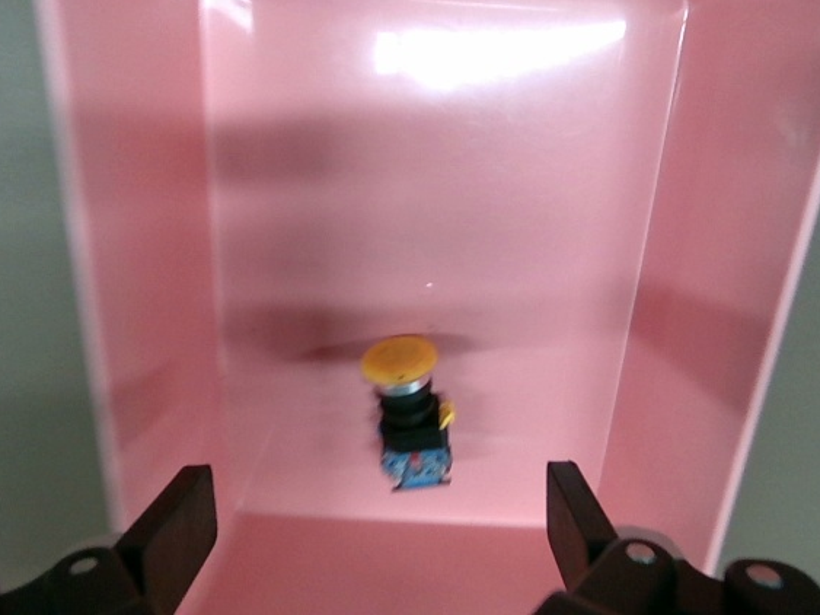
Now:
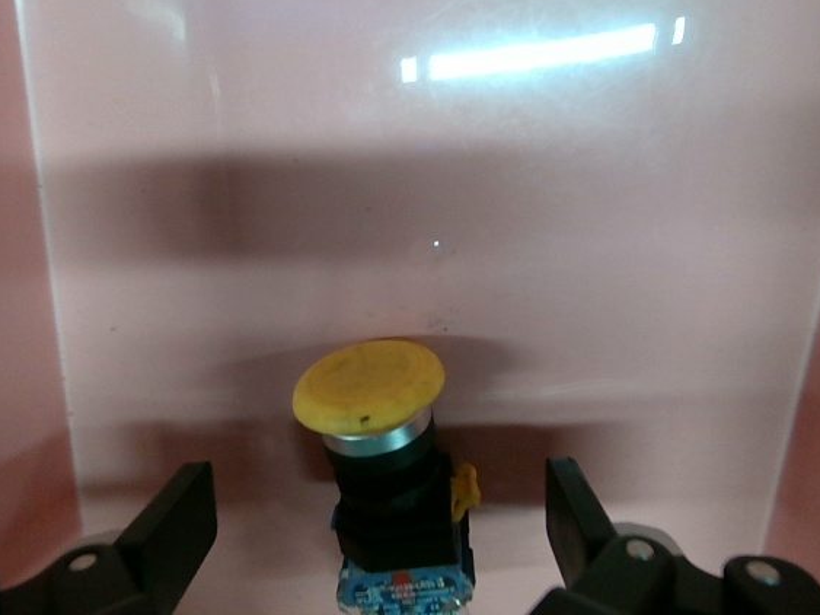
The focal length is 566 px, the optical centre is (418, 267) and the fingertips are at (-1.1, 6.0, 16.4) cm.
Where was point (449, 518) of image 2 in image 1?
[438, 426]
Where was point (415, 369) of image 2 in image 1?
[423, 352]
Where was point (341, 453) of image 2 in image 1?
[385, 394]
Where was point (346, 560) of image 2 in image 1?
[386, 447]
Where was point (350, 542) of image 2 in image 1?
[388, 438]
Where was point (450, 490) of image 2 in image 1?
[439, 413]
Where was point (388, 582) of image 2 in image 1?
[408, 458]
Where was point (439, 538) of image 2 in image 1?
[433, 435]
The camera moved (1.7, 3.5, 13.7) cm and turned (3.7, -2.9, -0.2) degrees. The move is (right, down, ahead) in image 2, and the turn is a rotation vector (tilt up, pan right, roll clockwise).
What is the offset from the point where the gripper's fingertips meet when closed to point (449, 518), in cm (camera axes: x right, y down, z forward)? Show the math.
Same point in image 1: (438, 426)
Lens distortion: small
With the camera's turn undone = (438, 426) rotated by (-3.7, 2.9, 0.2) degrees = (467, 467)
Shift in y = 467 − 518 = -51 px
Pixels from centre = 467 − 267 = 200 px
Depth = (focal length × move down − pixels from centre × move ahead) / shift = (566 × 3.5 − 200 × 13.7) / (-51) = (1981 − 2740) / (-51) = -759 / (-51) = 14.9 cm
Right of the camera = (x − centre x) × depth / focal length = (449 − 418) × 14.9 / 566 = 0.8 cm
Down from the camera = (y − centre y) × depth / focal length = (518 − 267) × 14.9 / 566 = 6.6 cm
From the fingertips = (right, down, depth) − fingertips = (0.8, 6.6, 14.9) − (-1.1, 6.0, 16.4) = (1.9, 0.6, -1.5) cm
Would the fingertips close on that exact spot? yes
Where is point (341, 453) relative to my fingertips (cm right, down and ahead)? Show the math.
Same point in image 1: (385, 394)
Lens distortion: small
With the camera's turn undone = (385, 394) rotated by (-3.7, 2.9, 0.2) degrees = (413, 433)
Shift in x = 413 − 341 = 72 px
Pixels from centre = 413 − 418 = -5 px
Depth = (focal length × move right − pixels from centre × move ahead) / shift = (566 × 1.7 − (-5) × 13.7) / 72 = (962.2 − (-68.5)) / 72 = 1030.7 / 72 = 14.3 cm
Right of the camera = (x − centre x) × depth / focal length = (341 − 418) × 14.3 / 566 = -1.9 cm
Down from the camera = (y − centre y) × depth / focal length = (453 − 267) × 14.3 / 566 = 4.7 cm
From the fingertips = (right, down, depth) − fingertips = (-1.9, 4.7, 14.3) − (-1.1, 6.0, 16.4) = (-0.8, -1.3, -2.1) cm
Would the fingertips close on that exact spot? maybe
